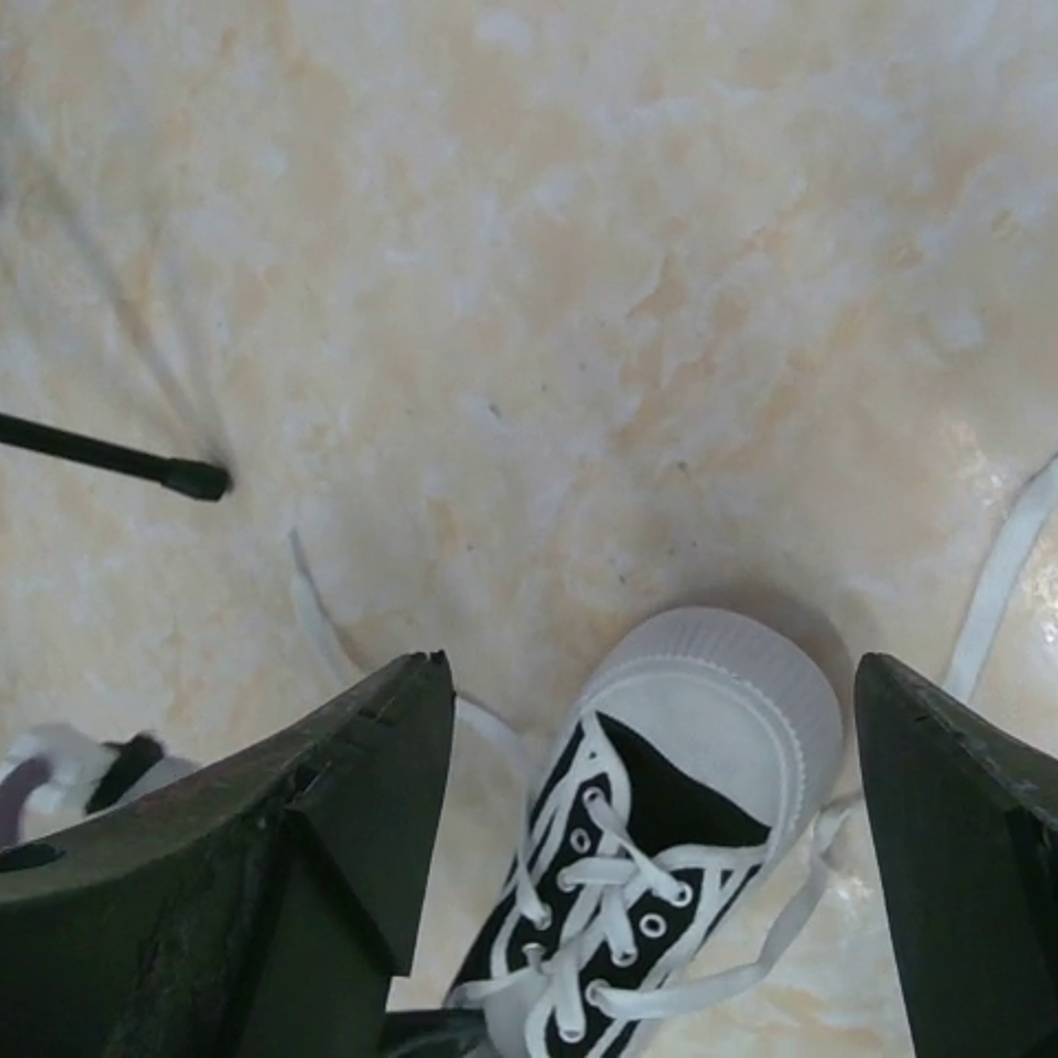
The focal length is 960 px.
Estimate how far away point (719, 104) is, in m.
0.30
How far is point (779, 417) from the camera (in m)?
0.32
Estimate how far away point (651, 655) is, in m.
0.32
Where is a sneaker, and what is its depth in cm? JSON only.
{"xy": [693, 770], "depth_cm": 31.7}
